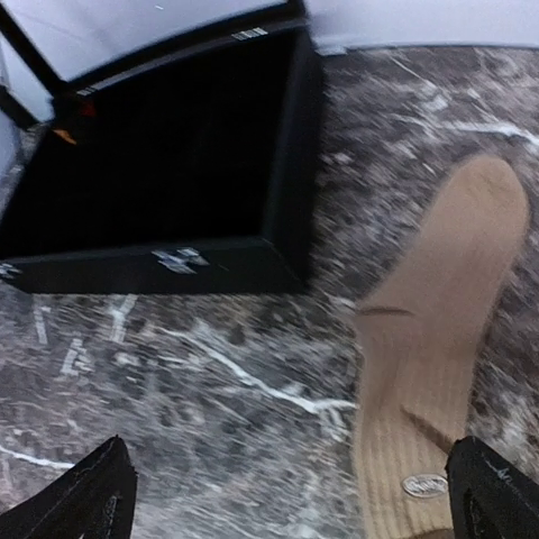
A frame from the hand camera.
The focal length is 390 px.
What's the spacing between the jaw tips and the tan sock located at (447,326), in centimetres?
17.2
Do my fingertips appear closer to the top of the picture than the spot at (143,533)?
yes
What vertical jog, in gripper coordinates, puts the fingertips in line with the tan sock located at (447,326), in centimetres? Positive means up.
-4.5
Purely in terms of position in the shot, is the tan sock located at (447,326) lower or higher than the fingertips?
higher
